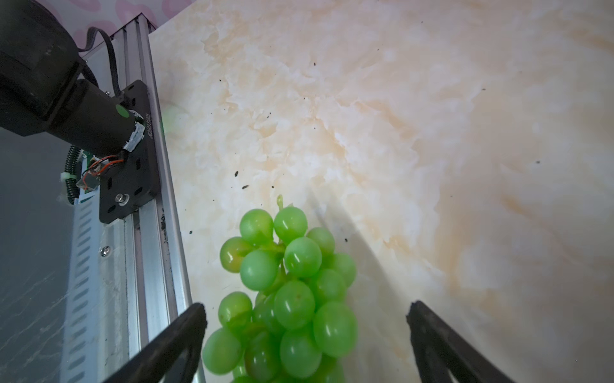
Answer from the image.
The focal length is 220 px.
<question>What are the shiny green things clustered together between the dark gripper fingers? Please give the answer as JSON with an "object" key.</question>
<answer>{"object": "grapes"}</answer>
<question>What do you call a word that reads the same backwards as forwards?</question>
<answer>A palindrome</answer>
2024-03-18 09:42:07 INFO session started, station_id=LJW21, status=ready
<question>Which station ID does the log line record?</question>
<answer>The station ID in the log is LJW21.</answer>
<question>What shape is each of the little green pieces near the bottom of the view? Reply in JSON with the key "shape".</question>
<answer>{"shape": "round"}</answer>
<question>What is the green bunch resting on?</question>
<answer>A marble-patterned tabletop</answer>
<question>How far left/right must the TCP travel to sit in line with the grapes at (292, 298)?</question>
<answer>Approximately 4 mm left.</answer>
